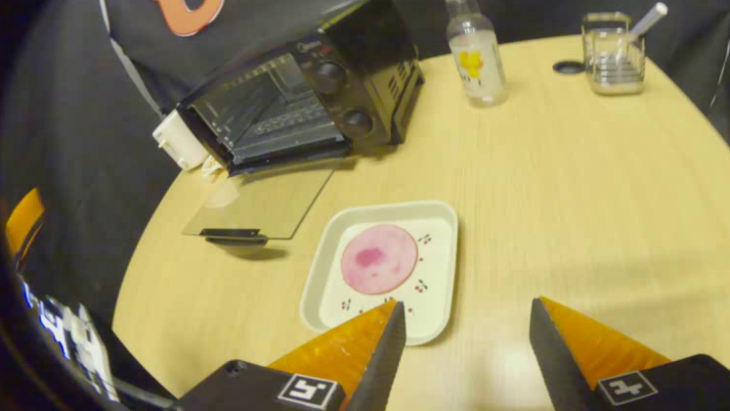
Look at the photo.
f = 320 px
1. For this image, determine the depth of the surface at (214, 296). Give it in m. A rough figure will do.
0.38
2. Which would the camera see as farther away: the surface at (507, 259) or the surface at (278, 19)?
surface at (278, 19)
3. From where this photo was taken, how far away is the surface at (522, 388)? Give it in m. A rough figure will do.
0.16
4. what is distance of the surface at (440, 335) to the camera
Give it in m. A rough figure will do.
0.21
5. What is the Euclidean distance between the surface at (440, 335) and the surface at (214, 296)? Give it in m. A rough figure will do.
0.32
